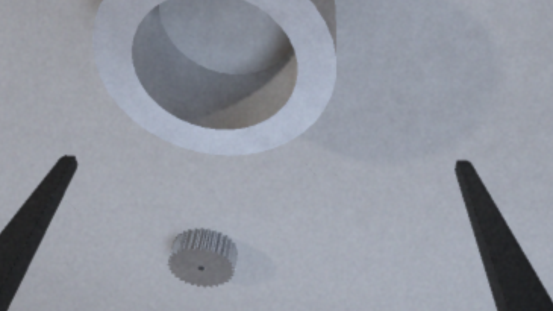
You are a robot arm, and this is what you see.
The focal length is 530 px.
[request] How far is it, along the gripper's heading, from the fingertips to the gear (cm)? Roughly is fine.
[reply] ~14 centimetres
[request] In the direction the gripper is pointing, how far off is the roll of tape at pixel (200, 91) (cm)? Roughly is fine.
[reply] ~13 centimetres
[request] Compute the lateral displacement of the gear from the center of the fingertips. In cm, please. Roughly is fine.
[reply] Left 6 centimetres
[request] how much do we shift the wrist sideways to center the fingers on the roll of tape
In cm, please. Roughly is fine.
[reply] Left 5 centimetres
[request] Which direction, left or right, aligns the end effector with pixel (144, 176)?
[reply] Left
